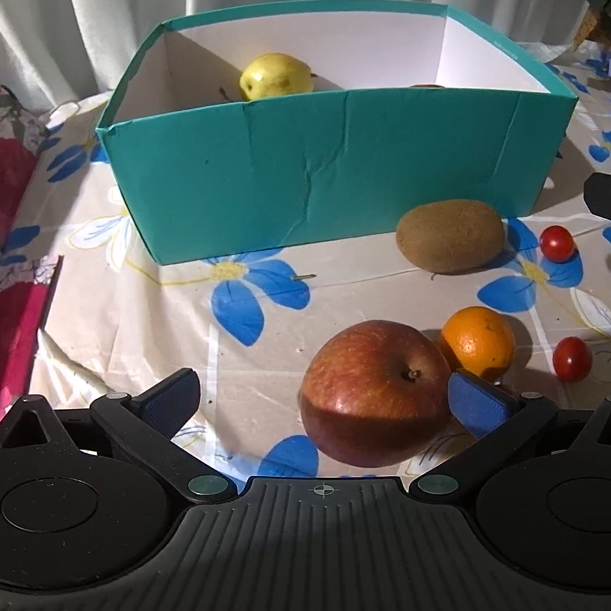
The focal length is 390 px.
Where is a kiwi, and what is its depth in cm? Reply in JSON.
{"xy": [450, 234], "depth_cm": 21.9}
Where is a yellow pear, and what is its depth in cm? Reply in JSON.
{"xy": [275, 75], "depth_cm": 30.7}
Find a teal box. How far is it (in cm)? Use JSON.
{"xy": [322, 167], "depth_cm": 20.6}
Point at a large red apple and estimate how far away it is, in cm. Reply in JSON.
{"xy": [373, 391], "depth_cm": 14.1}
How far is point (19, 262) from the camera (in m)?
0.250
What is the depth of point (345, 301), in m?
0.231
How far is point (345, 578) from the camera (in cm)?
4.2
